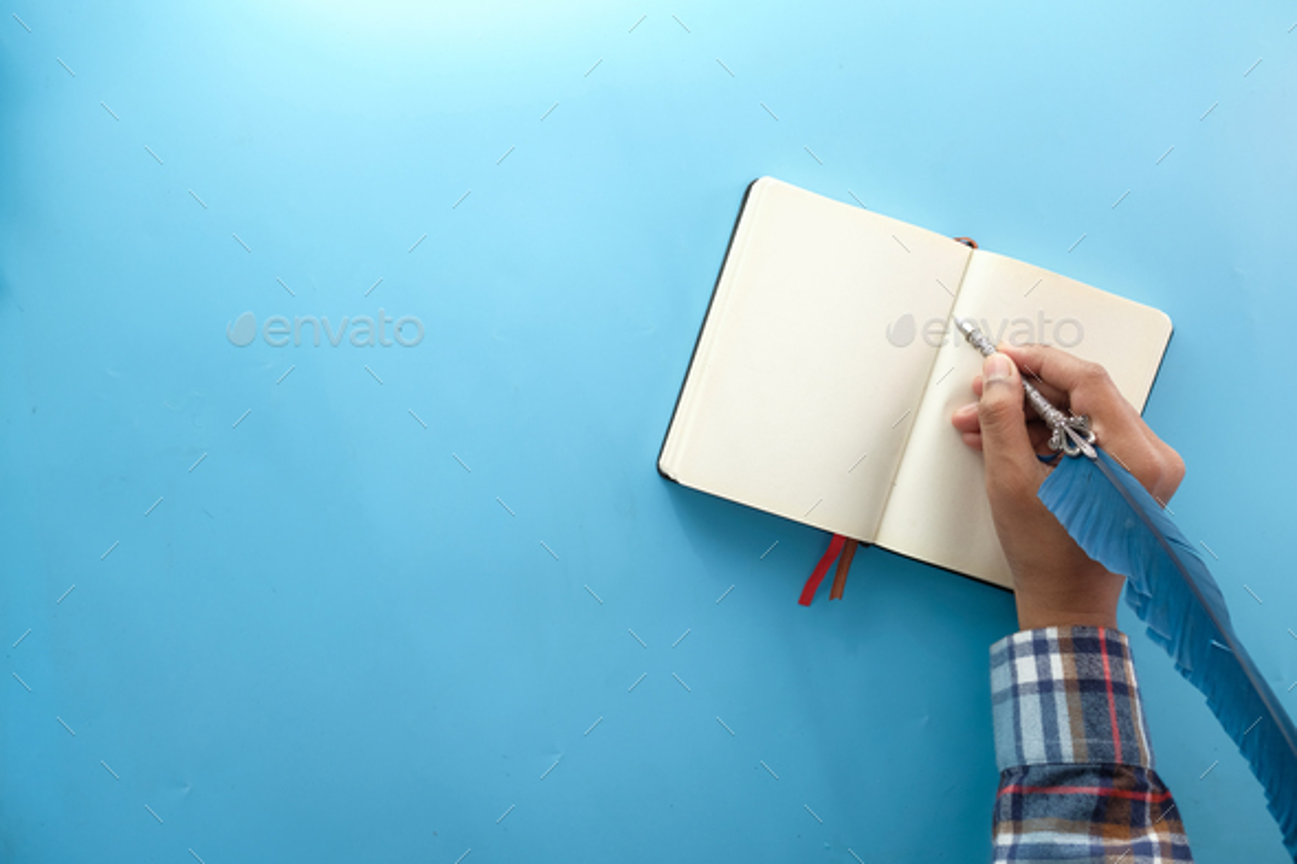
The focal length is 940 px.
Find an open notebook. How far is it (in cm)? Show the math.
Position in the image: (873, 372)
Edges: (680, 394), (1168, 341)
Span in the image = sqrt((1168 - 680)^2 + (394 - 341)^2) = 491 px
Real span: about 28.7 cm
Depth = focal length * real span / span in the image = 940 * 28.7 / 491 = 54.9 cm
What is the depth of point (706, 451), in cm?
54.8
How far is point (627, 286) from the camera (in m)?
0.573
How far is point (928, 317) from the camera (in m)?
0.548
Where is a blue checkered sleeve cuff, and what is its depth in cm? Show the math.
Position in the image: (1067, 700)
Edges: (992, 667), (1146, 733)
Span in the image = sqrt((1146 - 992)^2 + (733 - 667)^2) = 168 px
Real span: about 8.9 cm
Depth = focal length * real span / span in the image = 940 * 8.9 / 168 = 49.8 cm
